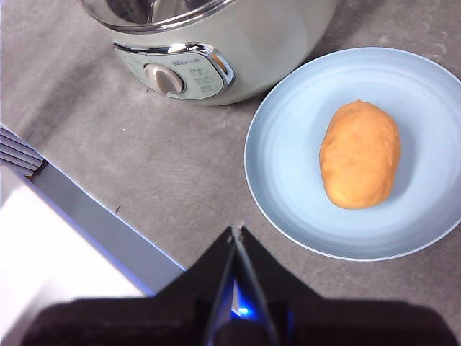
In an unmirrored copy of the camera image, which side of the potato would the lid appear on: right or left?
left
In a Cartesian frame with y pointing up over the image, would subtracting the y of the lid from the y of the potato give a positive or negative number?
negative
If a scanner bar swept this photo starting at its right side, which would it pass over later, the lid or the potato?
the lid
